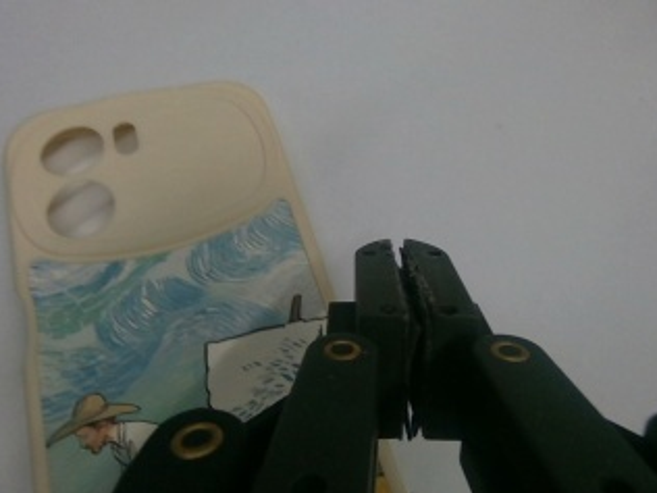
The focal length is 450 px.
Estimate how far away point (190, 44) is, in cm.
17.9
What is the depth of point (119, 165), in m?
0.145
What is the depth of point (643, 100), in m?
0.201
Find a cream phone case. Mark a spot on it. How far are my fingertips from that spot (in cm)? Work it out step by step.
Where the fingertips would meet: pixel (396, 279), depth ≈ 11.4 cm
Cream phone case: pixel (169, 258), depth ≈ 13.3 cm
Ahead = object depth - fingertip depth = 13.3 - 11.4 = 1.9 cm
Right of the fingertips ≈ -6.5 cm
Down from the fingertips ≈ -0.5 cm
Distance = √(ahead² + right² + down²) = √(1.9² + (-6.5)² + (-0.5)²) = 6.8 cm
